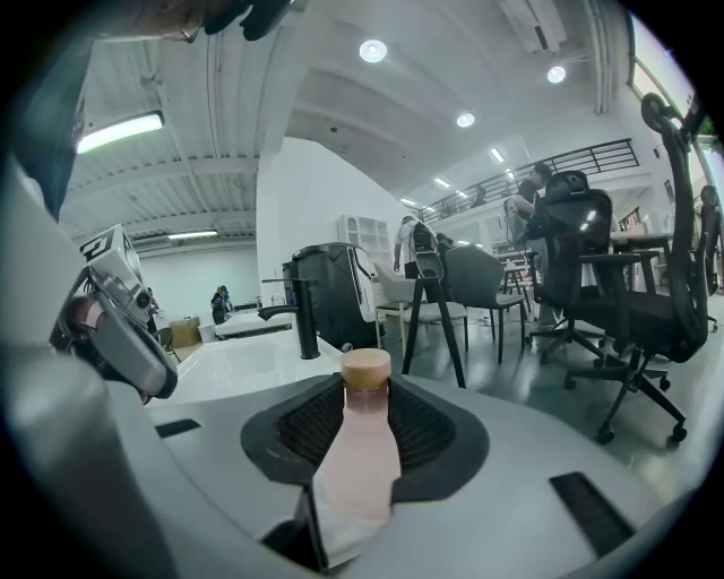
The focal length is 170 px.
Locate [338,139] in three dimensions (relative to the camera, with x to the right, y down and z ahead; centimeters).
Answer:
(-86.0, -490.6, 447.5)

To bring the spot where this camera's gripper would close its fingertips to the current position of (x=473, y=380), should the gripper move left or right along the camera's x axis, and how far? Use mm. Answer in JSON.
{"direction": "right", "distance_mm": 665}

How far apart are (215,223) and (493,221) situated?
24.794 feet

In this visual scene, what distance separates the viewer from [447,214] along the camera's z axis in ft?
20.25

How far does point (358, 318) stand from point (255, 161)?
8.356 ft

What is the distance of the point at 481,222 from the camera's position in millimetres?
4662

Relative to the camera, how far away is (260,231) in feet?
5.40

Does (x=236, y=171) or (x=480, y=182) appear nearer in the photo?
(x=236, y=171)

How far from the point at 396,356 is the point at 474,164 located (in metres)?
7.54

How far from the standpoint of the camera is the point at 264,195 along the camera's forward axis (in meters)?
1.63

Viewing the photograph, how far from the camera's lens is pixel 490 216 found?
437.3 cm

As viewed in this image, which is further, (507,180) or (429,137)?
(429,137)

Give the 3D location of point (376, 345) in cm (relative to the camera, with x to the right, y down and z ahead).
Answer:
(11.5, 58.3, 172.6)

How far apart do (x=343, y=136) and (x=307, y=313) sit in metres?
6.43

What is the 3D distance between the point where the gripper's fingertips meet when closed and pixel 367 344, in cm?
164.6

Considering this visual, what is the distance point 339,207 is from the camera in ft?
9.80

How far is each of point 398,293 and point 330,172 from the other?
3166mm

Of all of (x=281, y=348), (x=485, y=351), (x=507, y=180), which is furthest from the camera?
(x=507, y=180)

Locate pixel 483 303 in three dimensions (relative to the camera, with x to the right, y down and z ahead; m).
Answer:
(0.766, 0.090, 0.973)

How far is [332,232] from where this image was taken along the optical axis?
9.482 feet

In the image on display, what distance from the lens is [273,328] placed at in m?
1.01

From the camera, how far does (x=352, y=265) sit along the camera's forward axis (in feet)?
5.33

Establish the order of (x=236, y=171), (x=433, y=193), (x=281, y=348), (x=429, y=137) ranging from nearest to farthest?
(x=281, y=348) < (x=236, y=171) < (x=429, y=137) < (x=433, y=193)

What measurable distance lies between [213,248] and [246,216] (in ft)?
4.58

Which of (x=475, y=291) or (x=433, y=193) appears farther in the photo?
(x=433, y=193)

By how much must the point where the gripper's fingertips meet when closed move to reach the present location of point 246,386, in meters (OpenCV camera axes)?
(-0.229, 0.138, 0.164)

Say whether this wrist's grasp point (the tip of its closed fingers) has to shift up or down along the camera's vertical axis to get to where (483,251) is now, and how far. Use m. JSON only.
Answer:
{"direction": "up", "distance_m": 0.283}
